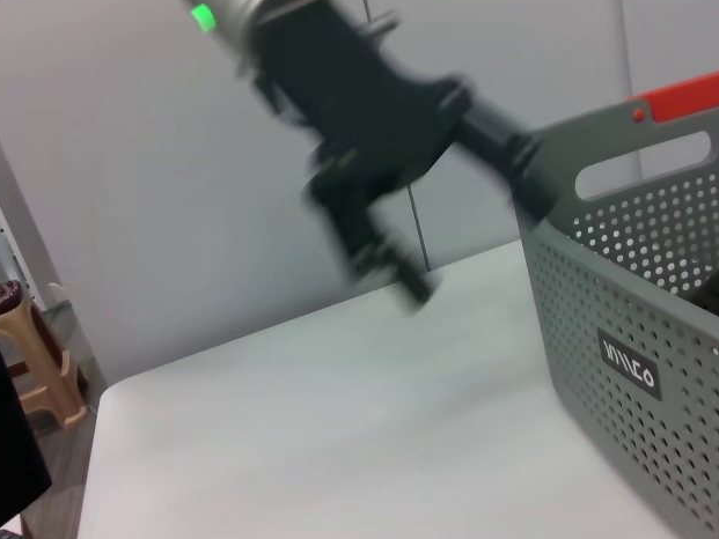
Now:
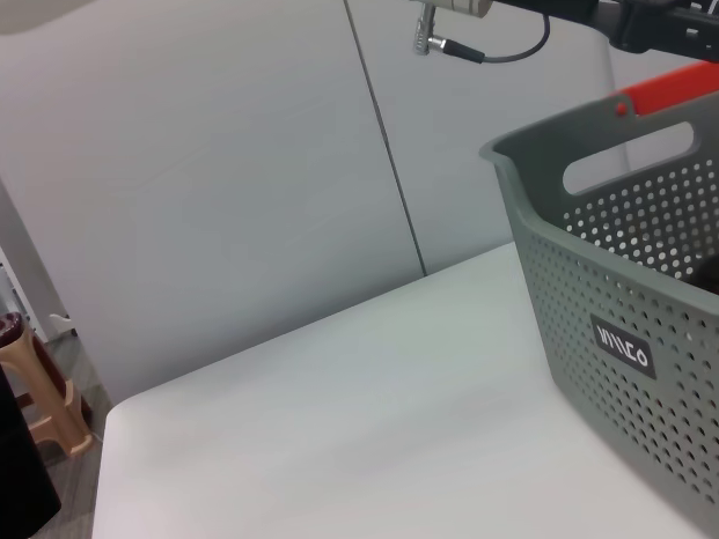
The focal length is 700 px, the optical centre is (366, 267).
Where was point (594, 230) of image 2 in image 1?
[604, 237]
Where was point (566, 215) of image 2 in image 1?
[576, 221]
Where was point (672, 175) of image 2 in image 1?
[686, 184]
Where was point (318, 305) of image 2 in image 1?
[319, 295]
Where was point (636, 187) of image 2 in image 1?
[649, 196]
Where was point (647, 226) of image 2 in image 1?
[658, 235]
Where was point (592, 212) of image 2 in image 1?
[602, 218]
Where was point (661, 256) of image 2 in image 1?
[670, 266]
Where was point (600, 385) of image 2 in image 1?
[602, 400]
